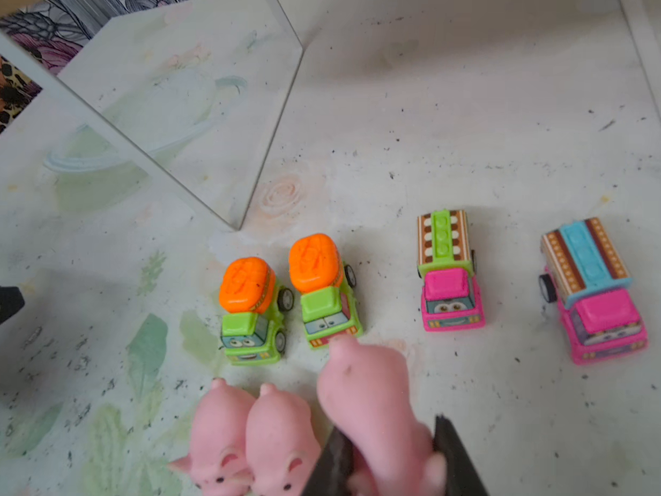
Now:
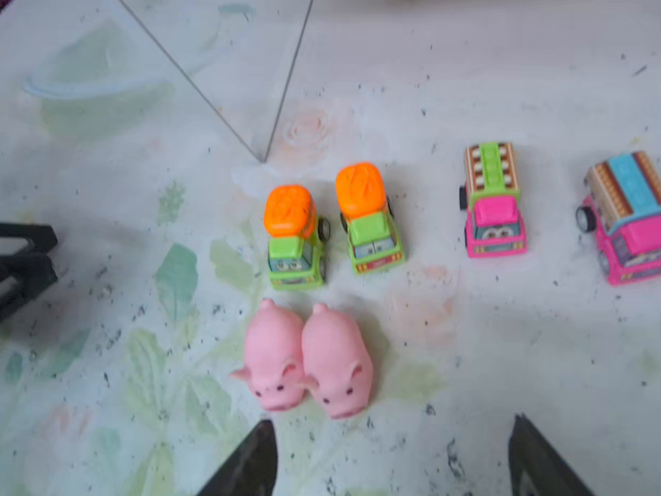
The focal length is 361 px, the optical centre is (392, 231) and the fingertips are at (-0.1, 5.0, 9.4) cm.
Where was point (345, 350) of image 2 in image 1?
[285, 440]
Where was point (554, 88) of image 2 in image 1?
[520, 147]
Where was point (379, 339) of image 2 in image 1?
[331, 422]
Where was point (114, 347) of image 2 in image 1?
[82, 423]
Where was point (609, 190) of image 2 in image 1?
[560, 261]
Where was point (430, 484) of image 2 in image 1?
out of view
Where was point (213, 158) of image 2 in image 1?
[194, 227]
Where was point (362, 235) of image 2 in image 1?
[312, 310]
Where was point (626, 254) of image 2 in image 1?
[584, 332]
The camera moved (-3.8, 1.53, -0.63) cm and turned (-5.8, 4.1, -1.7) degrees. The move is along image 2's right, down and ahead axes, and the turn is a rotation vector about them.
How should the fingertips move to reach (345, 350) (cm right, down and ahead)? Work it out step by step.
In image 1: (285, 440)
Lens distortion: small
Corrected for the turn = (285, 440) rotated by (5.8, -4.1, 1.7) degrees = (257, 395)
Parallax in x = 257 − 345 = -88 px
Pixels from centre = 257 − 392 = -135 px
Depth = (focal length × move right − pixels from centre × move ahead) / parallax = (361 × (-3.8) − (-135) × (-0.63)) / (-88) = (-1371.8 − 85.05) / (-88) = -1456.85 / (-88) = 16.6 cm
Right of the camera ≈ -2.1 cm
Down from the camera ≈ 5.1 cm
Offset = (right, down, depth) − fingertips = (-2.1, 5.1, 16.6) − (-0.1, 5.0, 9.4) = (-2.0, 0.1, 7.2) cm
If I closed now, would that point be between the fingertips? no
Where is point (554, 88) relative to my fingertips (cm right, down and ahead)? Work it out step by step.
In image 1: (520, 147)
Lens distortion: small
Corrected for the turn = (520, 147) rotated by (5.8, -4.1, 1.7) degrees = (498, 113)
Parallax in x = 498 − 554 = -56 px
Pixels from centre = 498 − 392 = 106 px
Depth = (focal length × move right − pixels from centre × move ahead) / parallax = (361 × (-3.8) − 106 × (-0.63)) / (-56) = (-1371.8 − (-66.78)) / (-56) = -1305.02 / (-56) = 23.3 cm
Right of the camera ≈ 10.5 cm
Down from the camera ≈ -8.6 cm
Offset = (right, down, depth) − fingertips = (10.5, -8.6, 23.3) − (-0.1, 5.0, 9.4) = (10.6, -13.6, 13.9) cm
If I closed now, would that point be between the fingertips? no
